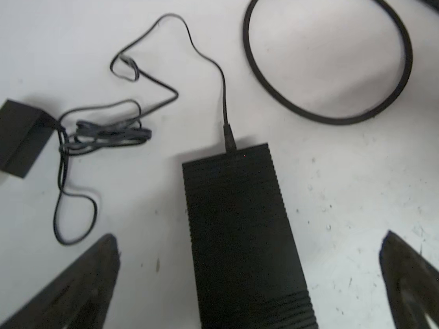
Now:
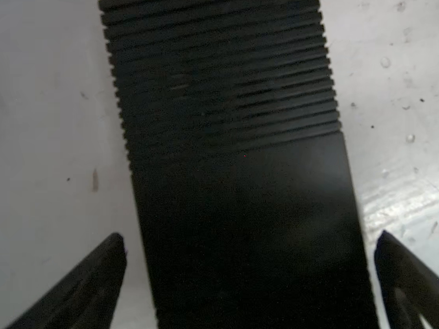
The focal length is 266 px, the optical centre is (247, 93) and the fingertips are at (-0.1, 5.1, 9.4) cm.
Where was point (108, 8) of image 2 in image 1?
[185, 167]
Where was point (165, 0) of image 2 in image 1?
[209, 163]
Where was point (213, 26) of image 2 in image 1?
[229, 174]
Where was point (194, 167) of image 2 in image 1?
[223, 242]
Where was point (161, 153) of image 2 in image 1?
[207, 233]
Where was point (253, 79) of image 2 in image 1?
[247, 198]
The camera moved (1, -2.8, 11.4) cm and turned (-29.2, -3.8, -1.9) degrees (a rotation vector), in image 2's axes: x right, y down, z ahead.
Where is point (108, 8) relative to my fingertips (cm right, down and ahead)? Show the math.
In image 1: (185, 167)
Lens distortion: small
Without the rotation = (185, 167) rotated by (29.2, 3.8, 1.9) degrees = (204, 27)
Parallax in x = 204 - 108 = 96 px
Pixels from centre = 204 - 247 = -43 px
Depth = (focal length · move right - pixels from centre · move ahead) / parallax = (266 · 1 - (-43) · 11.4) / 96 = (266 - (-490.2)) / 96 = 756.2 / 96 = 7.9 cm
Right of the camera = (x - centre x) · depth / focal length = (108 - 247) · 7.9 / 266 = -4.1 cm
Down from the camera = (y - centre y) · depth / focal length = (8 - 93) · 7.9 / 266 = -2.5 cm
Offset = (right, down, depth) - fingertips = (-4.1, -2.5, 7.9) - (-0.1, 5.1, 9.4) = (-4.0, -7.6, -1.5) cm
Would closing now pinch that exact spot? no
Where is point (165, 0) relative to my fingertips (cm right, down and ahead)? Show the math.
In image 1: (209, 163)
Lens distortion: small
Without the rotation = (209, 163) rotated by (29.2, 3.8, 1.9) degrees = (227, 23)
Parallax in x = 227 - 165 = 62 px
Pixels from centre = 227 - 247 = -20 px
Depth = (focal length · move right - pixels from centre · move ahead) / parallax = (266 · 1 - (-20) · 11.4) / 62 = (266 - (-228)) / 62 = 494 / 62 = 8.0 cm
Right of the camera ≈ -2.4 cm
Down from the camera ≈ -2.6 cm
Offset = (right, down, depth) - fingertips = (-2.4, -2.6, 8.0) - (-0.1, 5.1, 9.4) = (-2.3, -7.7, -1.4) cm
Would closing now pinch that exact spot? no
